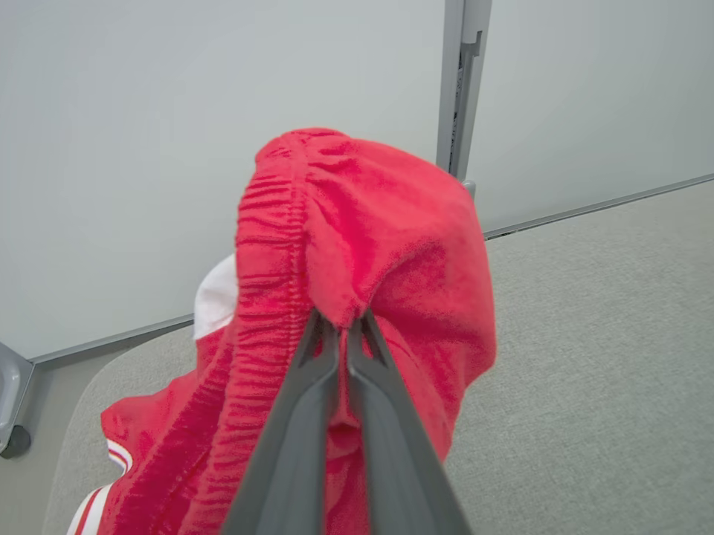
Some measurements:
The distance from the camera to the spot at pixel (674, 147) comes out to 818 millimeters.
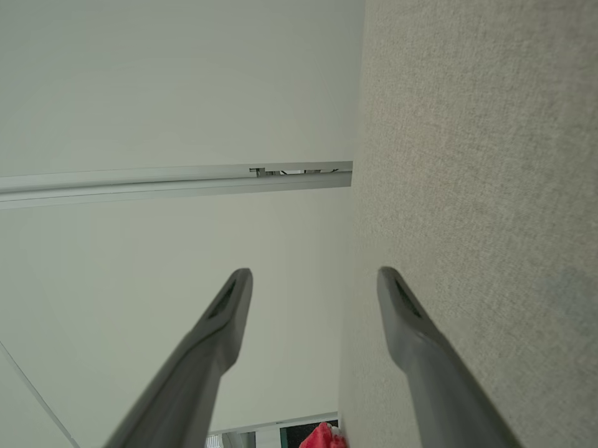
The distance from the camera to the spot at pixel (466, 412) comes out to 55 millimeters.
